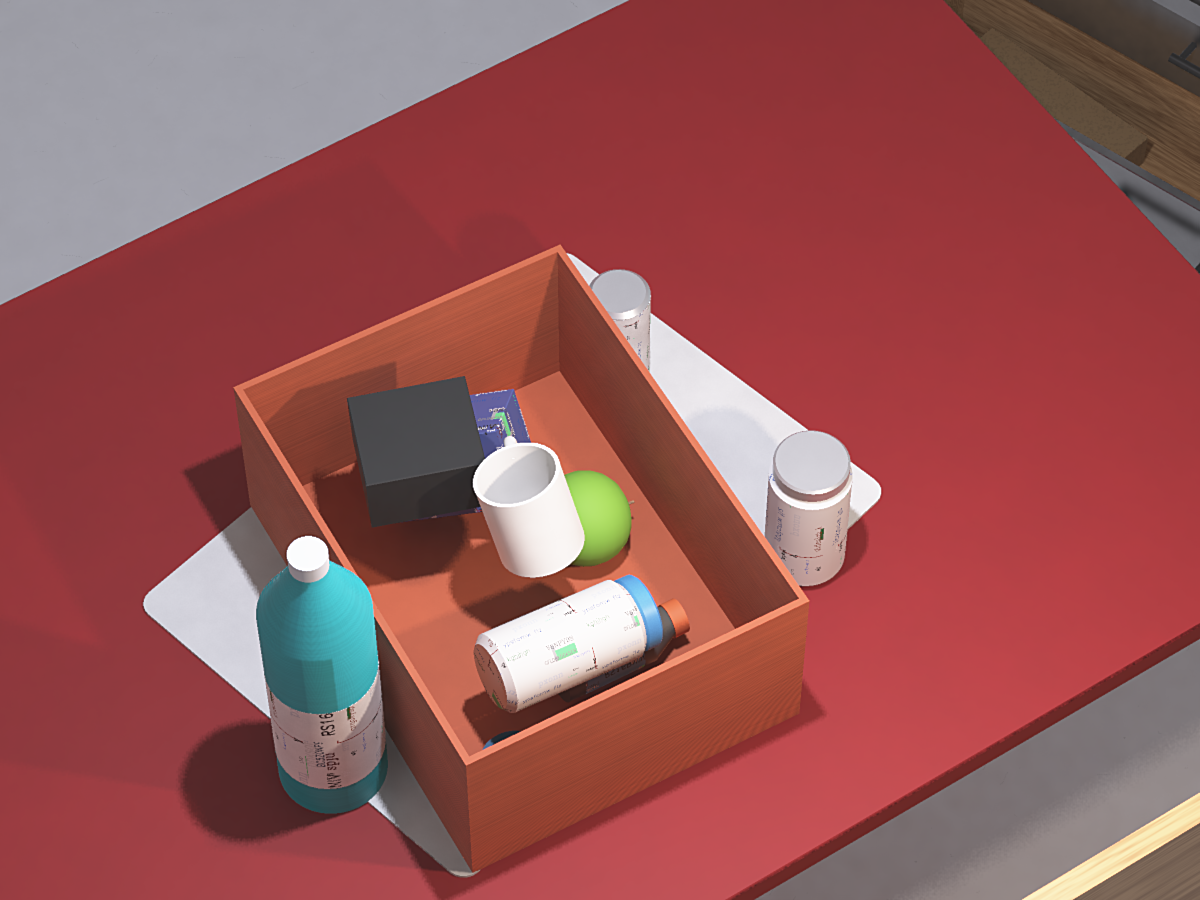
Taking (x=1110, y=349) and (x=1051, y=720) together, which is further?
(x=1110, y=349)

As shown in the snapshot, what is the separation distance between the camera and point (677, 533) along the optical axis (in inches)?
117.48

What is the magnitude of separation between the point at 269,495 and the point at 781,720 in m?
0.456

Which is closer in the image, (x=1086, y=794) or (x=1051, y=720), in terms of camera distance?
(x=1051, y=720)

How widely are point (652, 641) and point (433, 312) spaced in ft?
1.091

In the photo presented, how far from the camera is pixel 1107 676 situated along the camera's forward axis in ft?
9.611

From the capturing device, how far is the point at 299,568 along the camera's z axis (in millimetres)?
2616

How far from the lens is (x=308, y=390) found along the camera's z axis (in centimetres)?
292.9

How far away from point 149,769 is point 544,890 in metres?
0.337

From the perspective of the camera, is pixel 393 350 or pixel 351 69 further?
pixel 351 69

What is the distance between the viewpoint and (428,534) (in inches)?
118.19

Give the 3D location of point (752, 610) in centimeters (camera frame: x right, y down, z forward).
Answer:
(12.3, 12.9, 288.7)

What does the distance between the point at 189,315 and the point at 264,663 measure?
1.705ft

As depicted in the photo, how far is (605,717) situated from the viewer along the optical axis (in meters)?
2.740

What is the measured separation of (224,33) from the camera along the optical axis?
445.5cm

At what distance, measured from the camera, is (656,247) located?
3184mm

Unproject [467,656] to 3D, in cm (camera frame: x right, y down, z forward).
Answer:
(-10.9, 16.9, 293.4)
